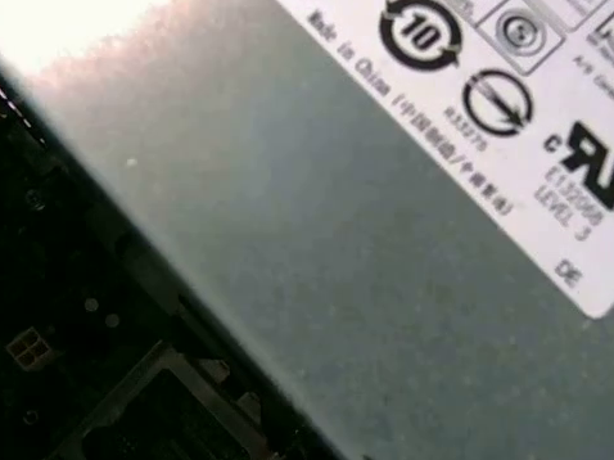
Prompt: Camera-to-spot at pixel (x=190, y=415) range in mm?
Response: 164 millimetres

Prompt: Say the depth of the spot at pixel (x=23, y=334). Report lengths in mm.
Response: 153 millimetres

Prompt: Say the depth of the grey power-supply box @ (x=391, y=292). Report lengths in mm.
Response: 36 millimetres

